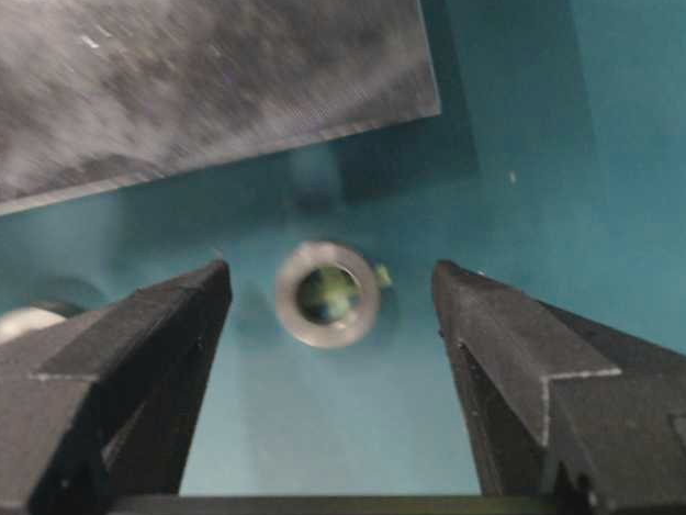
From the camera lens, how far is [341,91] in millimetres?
148

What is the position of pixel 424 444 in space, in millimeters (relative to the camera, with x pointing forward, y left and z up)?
(183, -21, -48)

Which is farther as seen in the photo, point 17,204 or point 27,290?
point 27,290

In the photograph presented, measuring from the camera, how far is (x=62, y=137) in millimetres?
149

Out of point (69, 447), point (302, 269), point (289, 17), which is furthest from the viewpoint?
point (302, 269)

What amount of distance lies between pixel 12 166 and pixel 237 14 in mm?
57

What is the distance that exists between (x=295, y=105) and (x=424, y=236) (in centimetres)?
4.8

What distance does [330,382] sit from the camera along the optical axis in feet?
0.59

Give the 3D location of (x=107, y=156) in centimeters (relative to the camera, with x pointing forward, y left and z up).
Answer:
(14.9, 4.9, 2.1)

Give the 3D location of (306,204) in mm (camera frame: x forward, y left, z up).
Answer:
(175, 9, 13)

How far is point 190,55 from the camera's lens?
0.15 meters

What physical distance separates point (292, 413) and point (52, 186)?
3.13 inches

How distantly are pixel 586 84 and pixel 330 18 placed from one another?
0.07 m

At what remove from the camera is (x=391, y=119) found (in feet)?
0.49

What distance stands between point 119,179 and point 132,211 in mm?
26

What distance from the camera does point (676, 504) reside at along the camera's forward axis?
6.6 centimetres

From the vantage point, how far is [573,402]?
0.08m

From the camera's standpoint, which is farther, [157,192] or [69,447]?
[157,192]

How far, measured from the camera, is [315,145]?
174mm

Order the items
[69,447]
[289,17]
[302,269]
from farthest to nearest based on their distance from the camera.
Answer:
[302,269]
[289,17]
[69,447]

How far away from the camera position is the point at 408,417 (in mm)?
182

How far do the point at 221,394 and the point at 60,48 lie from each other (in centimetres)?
8.9
